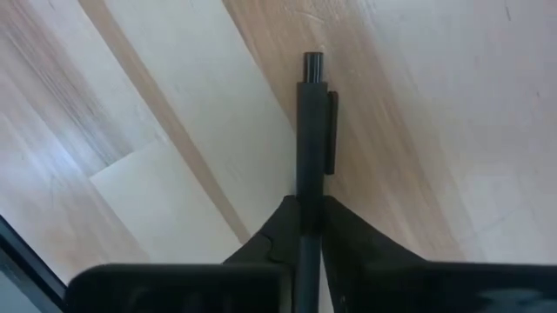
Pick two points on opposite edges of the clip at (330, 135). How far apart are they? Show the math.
True size ≈ 2.9 cm
Opposite edges: (329, 174), (333, 91)
Apparent size = sqrt((333 - 329)^2 + (174 - 91)^2) = 83 px
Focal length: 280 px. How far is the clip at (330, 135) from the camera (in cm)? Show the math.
Depth = focal length * true size / apparent size = 280 * 2.9 / 83 = 9.8 cm
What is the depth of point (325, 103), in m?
0.092
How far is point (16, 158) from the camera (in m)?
0.115
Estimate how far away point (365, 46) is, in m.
0.088
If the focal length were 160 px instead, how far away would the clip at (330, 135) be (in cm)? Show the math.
Depth = focal length * true size / apparent size = 160 * 2.9 / 83 = 5.6 cm
